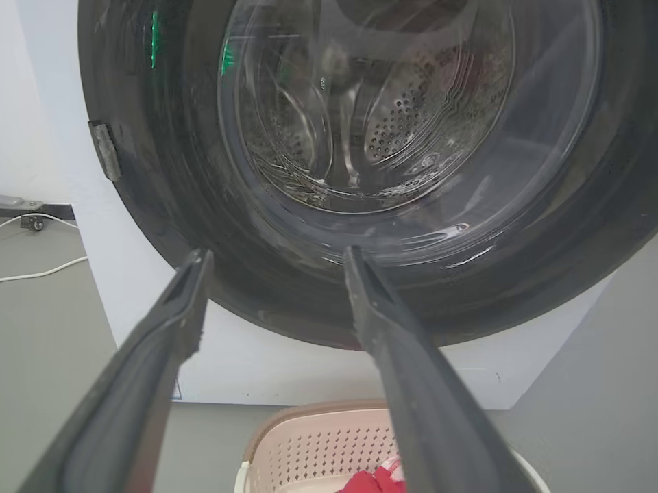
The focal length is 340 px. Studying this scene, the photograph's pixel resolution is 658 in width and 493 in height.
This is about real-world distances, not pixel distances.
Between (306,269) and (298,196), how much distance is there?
0.082 meters

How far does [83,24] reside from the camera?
200 mm

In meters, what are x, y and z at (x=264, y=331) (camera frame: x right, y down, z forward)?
(-0.083, 0.109, 0.426)

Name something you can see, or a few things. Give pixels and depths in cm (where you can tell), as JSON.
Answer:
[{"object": "washing machine door", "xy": [178, 205], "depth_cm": 28.4}, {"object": "clear bulging glass bowl", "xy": [397, 122]}]

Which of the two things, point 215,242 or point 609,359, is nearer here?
point 215,242

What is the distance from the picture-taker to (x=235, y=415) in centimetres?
52.8

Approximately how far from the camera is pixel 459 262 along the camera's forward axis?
363mm

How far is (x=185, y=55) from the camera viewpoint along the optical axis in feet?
0.765

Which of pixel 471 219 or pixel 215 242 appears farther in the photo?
pixel 471 219

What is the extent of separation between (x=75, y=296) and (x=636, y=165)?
93.7 centimetres

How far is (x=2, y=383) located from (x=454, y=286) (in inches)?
29.08

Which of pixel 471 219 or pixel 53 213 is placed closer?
pixel 471 219

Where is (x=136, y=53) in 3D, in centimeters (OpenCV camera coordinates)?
(-13.6, -13.7, 21.6)

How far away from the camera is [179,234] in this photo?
297mm

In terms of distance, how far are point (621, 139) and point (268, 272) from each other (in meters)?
0.322

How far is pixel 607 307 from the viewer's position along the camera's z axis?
895 mm

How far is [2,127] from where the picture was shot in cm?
75.3

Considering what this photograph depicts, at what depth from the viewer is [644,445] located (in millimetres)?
600
